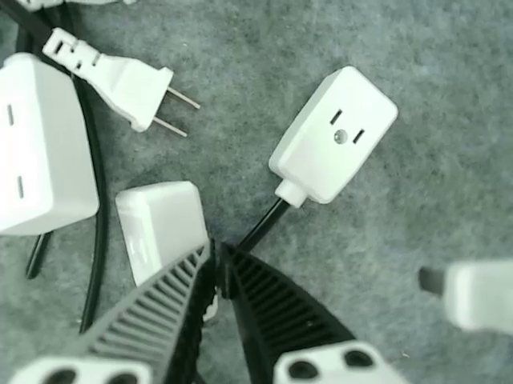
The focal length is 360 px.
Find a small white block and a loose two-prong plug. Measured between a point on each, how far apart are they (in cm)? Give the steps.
Small white block: pixel (159, 229), depth ≈ 11.2 cm
Loose two-prong plug: pixel (121, 78), depth ≈ 10.7 cm
Gap across the image ≈ 4.6 cm
Depth gap = 11.2 - 10.7 = 0.5 cm
Total distance = √(gap across the image² + depth gap²) = √(4.6² + 0.5²) = 4.6 cm
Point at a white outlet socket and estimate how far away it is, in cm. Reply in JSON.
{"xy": [336, 134], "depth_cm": 12.0}
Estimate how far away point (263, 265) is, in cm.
10.4
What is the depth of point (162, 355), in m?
0.076
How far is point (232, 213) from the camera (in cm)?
12.3
